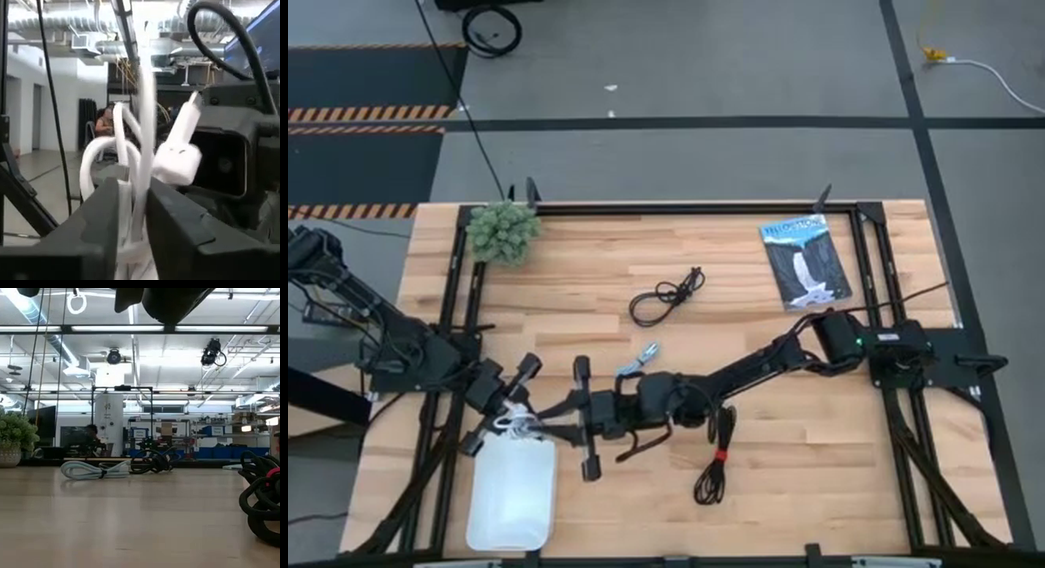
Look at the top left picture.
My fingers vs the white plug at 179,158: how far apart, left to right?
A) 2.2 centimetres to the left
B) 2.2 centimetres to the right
B
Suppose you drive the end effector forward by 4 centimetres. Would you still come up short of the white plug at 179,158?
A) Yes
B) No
B
